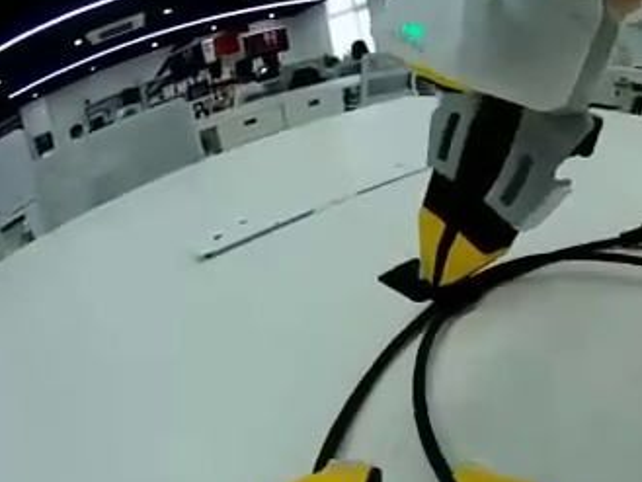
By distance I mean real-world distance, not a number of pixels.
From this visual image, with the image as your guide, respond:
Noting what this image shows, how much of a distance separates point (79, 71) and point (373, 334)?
24.590 ft

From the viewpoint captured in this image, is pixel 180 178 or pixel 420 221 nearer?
pixel 420 221

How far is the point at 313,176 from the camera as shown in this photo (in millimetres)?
554

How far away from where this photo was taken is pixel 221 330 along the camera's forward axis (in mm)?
266

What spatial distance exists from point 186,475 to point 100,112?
7.083 meters

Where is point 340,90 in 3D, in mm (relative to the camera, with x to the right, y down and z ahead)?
(99, -989, 2604)

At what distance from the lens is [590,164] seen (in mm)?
385

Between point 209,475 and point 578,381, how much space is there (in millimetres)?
173

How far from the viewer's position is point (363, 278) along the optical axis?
282 millimetres

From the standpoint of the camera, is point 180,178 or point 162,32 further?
point 162,32

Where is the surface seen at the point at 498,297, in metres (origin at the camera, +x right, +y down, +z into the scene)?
(0.103, 0.033, 0.223)

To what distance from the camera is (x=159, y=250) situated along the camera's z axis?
447 mm

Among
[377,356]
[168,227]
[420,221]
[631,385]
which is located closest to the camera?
[631,385]

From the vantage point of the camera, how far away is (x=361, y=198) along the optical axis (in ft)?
1.414

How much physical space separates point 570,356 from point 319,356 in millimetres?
131

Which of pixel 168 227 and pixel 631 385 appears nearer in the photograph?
pixel 631 385

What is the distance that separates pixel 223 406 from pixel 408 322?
0.113 m

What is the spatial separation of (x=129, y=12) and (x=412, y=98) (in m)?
5.872

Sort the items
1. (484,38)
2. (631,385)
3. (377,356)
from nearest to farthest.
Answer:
(484,38), (631,385), (377,356)

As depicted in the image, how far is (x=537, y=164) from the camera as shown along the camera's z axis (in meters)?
0.162

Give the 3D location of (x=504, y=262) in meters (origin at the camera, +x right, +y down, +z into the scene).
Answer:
(0.117, 0.013, 0.247)

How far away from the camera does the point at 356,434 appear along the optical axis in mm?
164

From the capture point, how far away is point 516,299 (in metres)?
0.217
